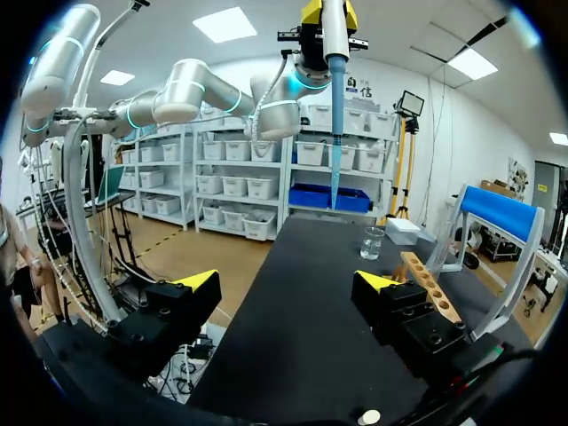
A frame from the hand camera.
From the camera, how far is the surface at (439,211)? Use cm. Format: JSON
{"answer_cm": 218.4}

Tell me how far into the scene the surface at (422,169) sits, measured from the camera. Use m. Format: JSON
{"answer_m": 2.101}

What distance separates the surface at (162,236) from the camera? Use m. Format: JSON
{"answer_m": 2.089}

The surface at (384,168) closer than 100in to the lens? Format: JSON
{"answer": true}

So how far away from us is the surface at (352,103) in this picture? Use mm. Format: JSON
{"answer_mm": 2101}

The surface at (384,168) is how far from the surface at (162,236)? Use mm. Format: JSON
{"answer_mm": 3015}

